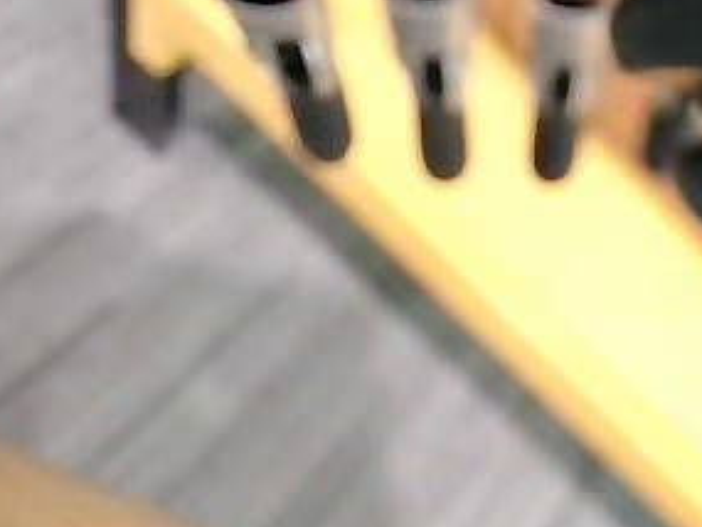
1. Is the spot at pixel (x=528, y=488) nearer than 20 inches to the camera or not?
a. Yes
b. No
b
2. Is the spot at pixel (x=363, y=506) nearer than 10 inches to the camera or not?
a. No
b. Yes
a
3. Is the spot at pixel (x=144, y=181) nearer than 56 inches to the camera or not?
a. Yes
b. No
a
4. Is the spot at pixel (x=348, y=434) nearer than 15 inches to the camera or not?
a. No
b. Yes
a
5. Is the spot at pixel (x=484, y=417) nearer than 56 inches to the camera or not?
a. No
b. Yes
b
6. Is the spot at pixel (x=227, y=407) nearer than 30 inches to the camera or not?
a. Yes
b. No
a
